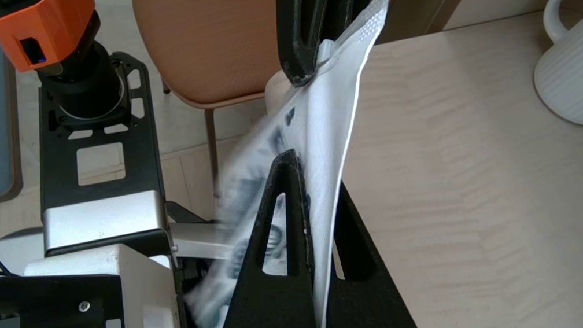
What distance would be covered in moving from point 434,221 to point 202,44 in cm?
60.0

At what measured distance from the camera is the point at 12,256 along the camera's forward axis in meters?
0.760

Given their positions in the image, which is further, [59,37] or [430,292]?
[59,37]

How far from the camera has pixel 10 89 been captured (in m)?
1.150

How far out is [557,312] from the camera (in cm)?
29.5

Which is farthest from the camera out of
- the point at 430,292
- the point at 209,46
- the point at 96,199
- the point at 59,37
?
the point at 209,46

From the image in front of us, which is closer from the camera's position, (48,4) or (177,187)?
(48,4)

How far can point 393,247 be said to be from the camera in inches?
12.14

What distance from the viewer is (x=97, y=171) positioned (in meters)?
0.487

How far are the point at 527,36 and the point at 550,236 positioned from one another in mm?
217

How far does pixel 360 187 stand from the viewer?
12.92 inches

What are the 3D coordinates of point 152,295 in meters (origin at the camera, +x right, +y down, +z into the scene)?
(-0.126, 0.120, 0.328)

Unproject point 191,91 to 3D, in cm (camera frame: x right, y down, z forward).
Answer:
(-19.3, -14.0, 71.0)

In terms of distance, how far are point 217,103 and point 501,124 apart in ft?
1.594

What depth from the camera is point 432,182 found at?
13.23 inches

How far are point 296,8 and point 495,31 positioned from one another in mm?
367

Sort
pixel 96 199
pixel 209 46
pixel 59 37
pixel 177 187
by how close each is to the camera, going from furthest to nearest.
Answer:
pixel 177 187 > pixel 209 46 > pixel 96 199 > pixel 59 37

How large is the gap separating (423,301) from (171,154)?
1.032 m

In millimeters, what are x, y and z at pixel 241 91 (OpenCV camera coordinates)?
(-97, -139, 711)

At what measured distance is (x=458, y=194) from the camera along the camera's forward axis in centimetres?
33.3

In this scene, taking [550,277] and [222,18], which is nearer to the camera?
[550,277]

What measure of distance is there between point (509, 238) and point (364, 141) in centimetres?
14.5

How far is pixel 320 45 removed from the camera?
5.05 inches
